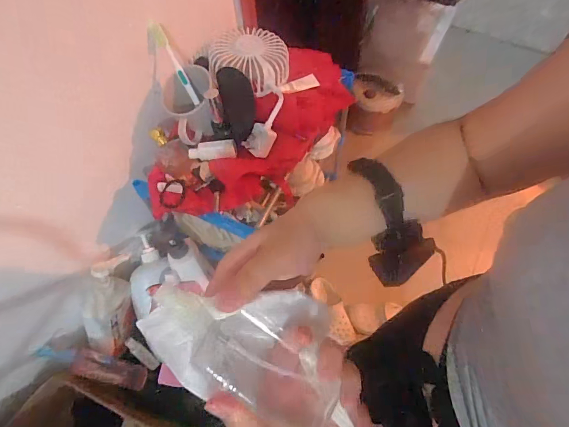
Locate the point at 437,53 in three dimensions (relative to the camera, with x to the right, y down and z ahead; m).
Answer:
(0.727, -0.760, 1.808)

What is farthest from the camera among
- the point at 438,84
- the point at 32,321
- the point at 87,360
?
the point at 438,84

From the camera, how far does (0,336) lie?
57.3 cm

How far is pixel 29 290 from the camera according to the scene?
584 millimetres

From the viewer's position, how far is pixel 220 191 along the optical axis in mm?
631

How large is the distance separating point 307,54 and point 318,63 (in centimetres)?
2.6

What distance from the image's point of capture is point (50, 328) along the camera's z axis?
677 mm

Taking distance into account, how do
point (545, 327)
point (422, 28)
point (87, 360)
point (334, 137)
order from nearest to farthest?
point (545, 327)
point (87, 360)
point (334, 137)
point (422, 28)

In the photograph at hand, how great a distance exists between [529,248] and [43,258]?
626 millimetres

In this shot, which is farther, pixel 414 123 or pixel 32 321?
pixel 414 123

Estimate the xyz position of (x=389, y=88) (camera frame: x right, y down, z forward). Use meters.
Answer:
(0.499, -0.595, 1.814)

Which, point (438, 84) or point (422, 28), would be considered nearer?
point (422, 28)

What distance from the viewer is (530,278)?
0.774ft

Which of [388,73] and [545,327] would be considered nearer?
[545,327]

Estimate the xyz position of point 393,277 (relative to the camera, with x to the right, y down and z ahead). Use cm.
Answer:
(10.2, 6.0, 35.7)

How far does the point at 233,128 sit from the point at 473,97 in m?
1.863

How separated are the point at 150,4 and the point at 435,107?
1.556m

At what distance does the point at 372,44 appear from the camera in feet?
5.487

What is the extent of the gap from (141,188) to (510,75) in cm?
206.6

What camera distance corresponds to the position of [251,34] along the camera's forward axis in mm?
685

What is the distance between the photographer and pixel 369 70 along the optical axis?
1.758 meters

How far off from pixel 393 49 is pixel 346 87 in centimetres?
114.8

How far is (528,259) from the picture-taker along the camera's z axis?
244mm
